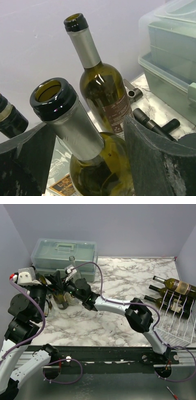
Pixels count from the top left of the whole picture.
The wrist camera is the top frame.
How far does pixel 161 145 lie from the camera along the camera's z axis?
0.08 metres

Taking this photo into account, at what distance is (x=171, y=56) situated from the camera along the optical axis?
0.31 metres

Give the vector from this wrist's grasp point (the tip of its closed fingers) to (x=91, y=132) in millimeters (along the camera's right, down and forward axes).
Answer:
(3, 5, -30)

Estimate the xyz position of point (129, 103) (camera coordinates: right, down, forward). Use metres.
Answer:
(0.057, 0.010, 0.294)

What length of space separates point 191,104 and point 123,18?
0.30m

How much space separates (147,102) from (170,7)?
9.05 inches

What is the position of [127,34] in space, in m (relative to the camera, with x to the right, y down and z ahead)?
(0.089, -0.193, 0.484)

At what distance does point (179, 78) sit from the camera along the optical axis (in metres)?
0.31

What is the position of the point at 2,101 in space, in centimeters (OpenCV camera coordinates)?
(-9.8, 0.3, 16.2)

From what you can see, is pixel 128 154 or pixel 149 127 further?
pixel 149 127

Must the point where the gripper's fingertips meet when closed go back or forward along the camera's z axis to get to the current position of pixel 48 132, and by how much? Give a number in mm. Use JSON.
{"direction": "back", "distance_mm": 26}

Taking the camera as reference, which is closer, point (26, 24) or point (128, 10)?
point (26, 24)

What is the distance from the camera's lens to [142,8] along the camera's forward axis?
47.4cm

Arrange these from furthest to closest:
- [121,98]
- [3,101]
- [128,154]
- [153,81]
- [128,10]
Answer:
1. [128,10]
2. [153,81]
3. [121,98]
4. [3,101]
5. [128,154]

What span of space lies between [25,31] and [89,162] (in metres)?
0.33

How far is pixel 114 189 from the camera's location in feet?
0.47

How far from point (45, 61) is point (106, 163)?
323 millimetres

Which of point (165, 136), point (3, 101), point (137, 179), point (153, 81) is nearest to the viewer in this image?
point (137, 179)

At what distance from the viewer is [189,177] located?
49 millimetres

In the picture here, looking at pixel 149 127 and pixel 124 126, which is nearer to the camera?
pixel 124 126

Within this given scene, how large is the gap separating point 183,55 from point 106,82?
0.15 meters

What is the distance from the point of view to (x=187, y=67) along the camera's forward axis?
280 millimetres

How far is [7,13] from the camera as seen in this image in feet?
1.03

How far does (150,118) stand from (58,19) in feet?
1.06

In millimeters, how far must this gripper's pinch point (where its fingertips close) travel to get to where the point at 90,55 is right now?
109

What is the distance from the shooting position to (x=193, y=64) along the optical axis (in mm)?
265

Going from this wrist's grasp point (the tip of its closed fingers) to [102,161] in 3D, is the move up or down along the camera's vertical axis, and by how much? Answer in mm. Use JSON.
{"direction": "down", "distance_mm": 35}
